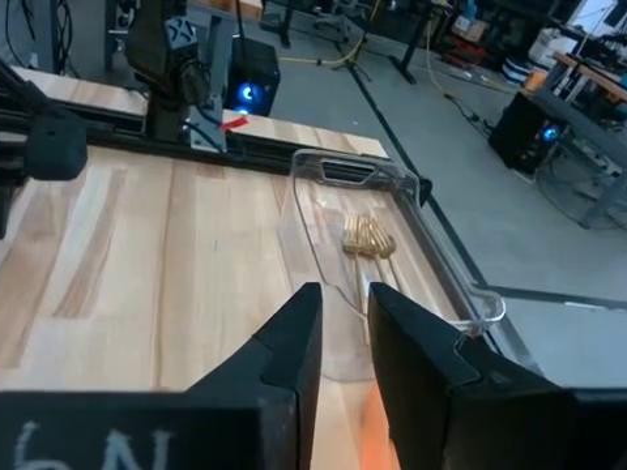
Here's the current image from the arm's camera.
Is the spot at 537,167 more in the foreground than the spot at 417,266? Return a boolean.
False
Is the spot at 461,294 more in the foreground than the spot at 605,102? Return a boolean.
True
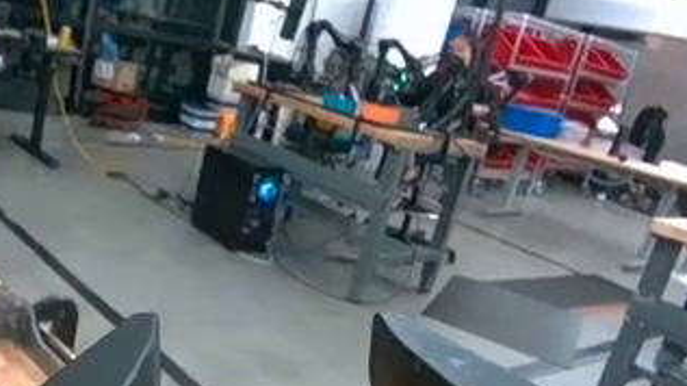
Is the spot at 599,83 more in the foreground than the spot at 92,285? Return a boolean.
False
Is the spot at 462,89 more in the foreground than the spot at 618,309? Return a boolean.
True
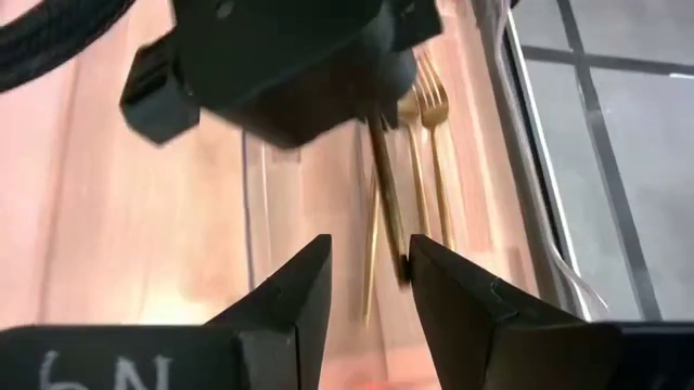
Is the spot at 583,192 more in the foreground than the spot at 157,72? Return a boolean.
False
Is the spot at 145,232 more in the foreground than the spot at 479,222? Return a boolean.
True
